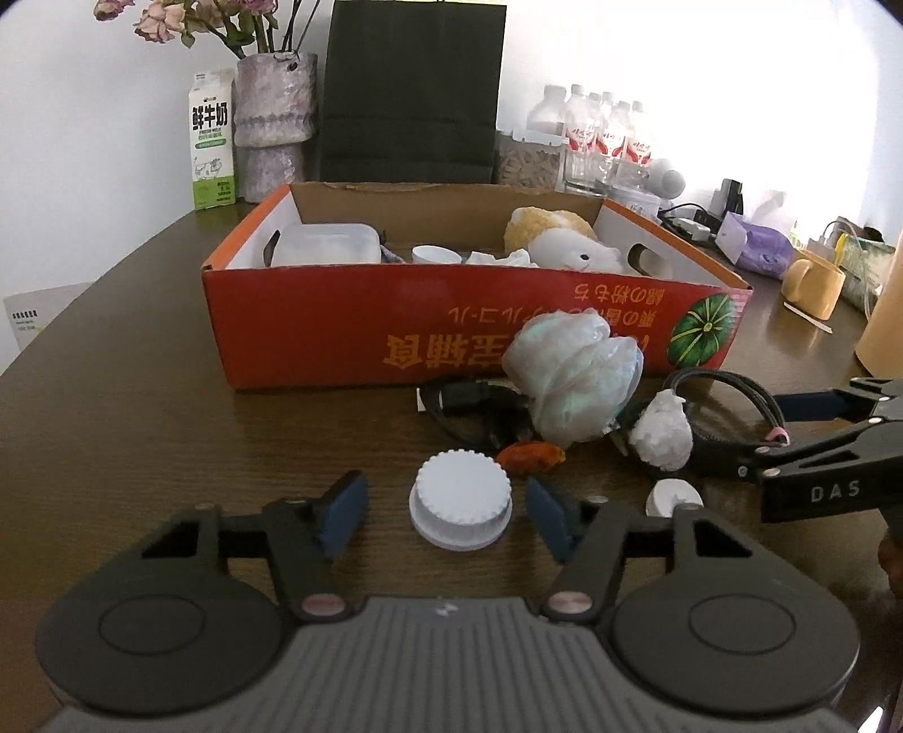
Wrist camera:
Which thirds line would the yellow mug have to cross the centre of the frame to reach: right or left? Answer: left
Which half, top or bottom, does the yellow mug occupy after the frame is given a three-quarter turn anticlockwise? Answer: bottom
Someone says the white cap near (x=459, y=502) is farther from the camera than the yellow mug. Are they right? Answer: no
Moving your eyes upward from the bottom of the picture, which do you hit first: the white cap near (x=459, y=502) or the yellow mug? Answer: the white cap
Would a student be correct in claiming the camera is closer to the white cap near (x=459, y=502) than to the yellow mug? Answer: yes
